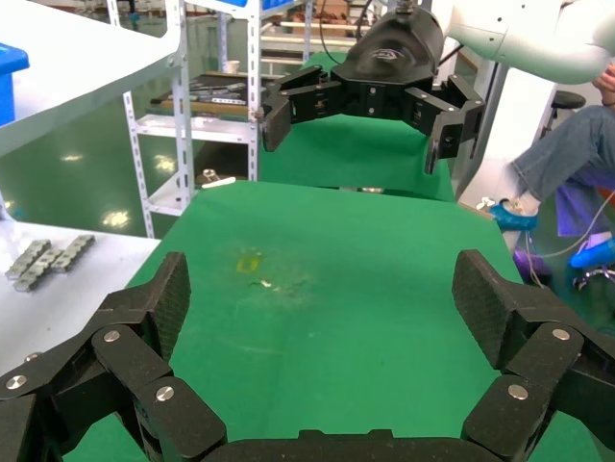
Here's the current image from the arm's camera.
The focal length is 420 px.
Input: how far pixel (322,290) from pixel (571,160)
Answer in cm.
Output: Roughly 159.5 cm
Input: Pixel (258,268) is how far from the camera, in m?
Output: Roughly 0.657 m
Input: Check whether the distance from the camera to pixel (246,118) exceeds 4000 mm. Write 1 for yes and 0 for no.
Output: 0
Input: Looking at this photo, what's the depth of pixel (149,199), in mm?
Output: Roughly 1694 mm
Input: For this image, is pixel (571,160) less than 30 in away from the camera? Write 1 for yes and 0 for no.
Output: 0
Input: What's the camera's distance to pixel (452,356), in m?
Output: Roughly 0.534 m
